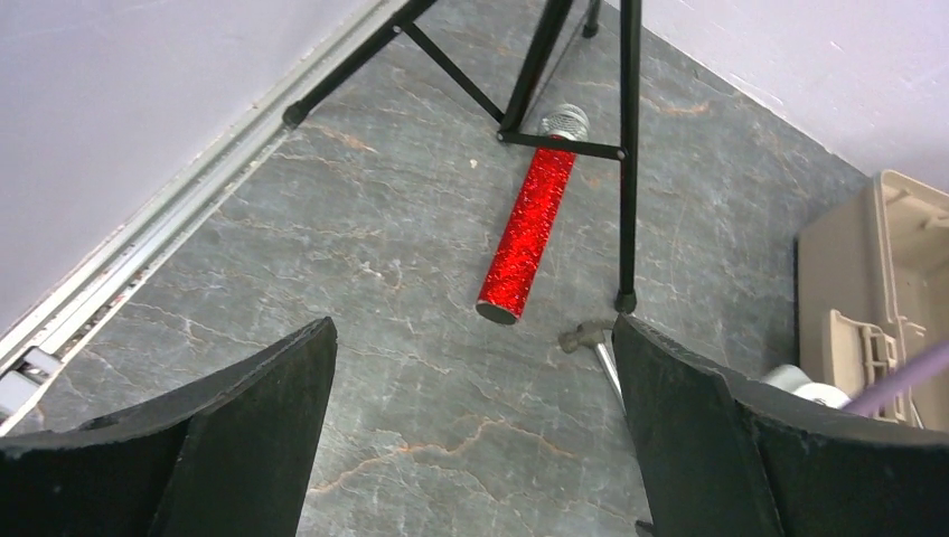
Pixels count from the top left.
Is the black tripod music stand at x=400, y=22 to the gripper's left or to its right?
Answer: Left
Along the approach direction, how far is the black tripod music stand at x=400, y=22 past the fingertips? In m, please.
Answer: Approximately 0.28 m
